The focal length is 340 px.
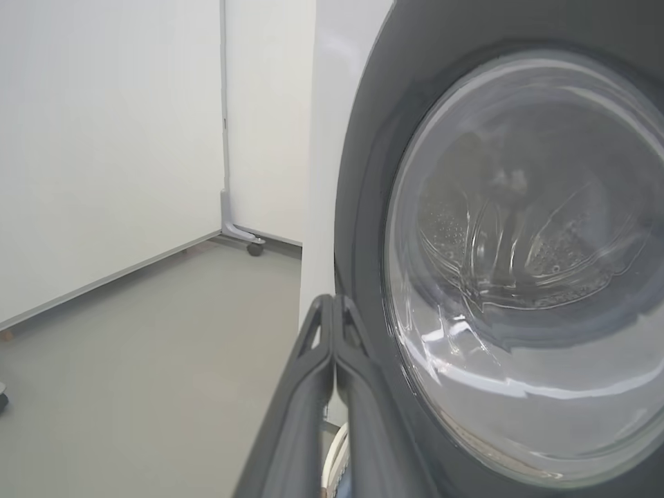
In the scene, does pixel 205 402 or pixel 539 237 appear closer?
pixel 539 237

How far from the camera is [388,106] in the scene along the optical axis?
0.39 meters

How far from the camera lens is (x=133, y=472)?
53.6 cm

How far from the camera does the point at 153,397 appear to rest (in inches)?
26.76

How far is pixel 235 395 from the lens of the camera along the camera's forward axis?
2.316 ft

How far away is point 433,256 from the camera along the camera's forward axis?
478 mm

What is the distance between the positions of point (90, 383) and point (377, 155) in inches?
29.39

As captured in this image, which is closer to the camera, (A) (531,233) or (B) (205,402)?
(A) (531,233)

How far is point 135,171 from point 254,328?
21.75 inches

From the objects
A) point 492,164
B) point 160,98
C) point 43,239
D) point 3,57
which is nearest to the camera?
point 492,164

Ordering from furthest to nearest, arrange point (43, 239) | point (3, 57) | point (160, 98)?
point (160, 98) → point (43, 239) → point (3, 57)

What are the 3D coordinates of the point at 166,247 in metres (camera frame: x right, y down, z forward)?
(-0.544, -0.006, 1.116)

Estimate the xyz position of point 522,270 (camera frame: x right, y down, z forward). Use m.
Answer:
(0.257, 0.028, 0.457)

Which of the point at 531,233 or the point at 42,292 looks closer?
the point at 531,233

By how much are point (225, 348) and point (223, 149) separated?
74.9 centimetres

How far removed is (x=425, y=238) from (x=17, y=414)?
0.81 m

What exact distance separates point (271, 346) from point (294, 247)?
57.6cm

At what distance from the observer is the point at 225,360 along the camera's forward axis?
2.611ft

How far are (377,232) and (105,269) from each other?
2.763 ft

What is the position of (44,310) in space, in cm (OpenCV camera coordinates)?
(-71.1, 15.3, 81.1)

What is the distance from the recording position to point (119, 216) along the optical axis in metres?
0.93

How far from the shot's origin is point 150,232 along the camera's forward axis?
1.04 meters

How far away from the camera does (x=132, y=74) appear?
876 mm
